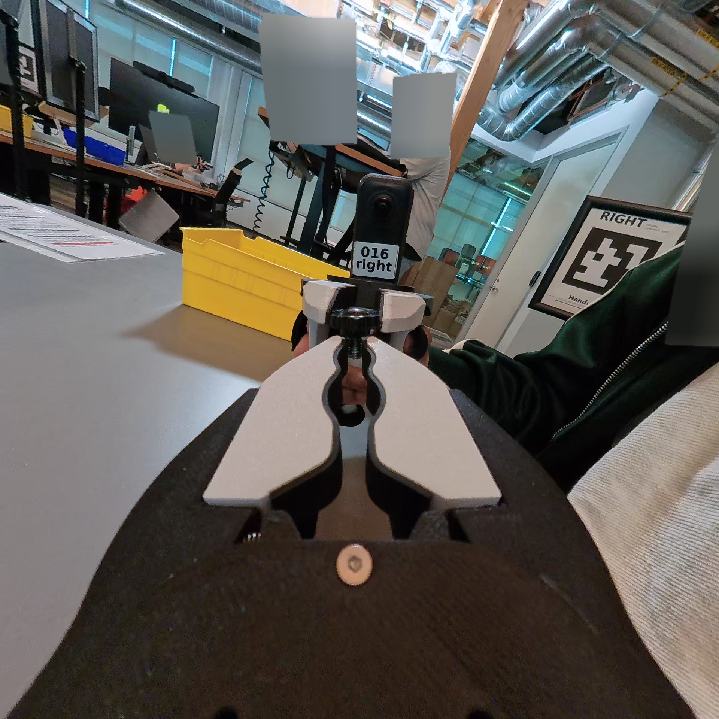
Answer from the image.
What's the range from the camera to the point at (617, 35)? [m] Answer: 1.822 m
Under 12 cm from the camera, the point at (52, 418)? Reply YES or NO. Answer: NO
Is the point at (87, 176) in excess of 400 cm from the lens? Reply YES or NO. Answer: NO
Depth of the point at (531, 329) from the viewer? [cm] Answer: 285.4 cm
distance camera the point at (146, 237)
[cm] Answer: 274.6 cm
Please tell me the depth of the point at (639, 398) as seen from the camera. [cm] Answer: 26.2 cm
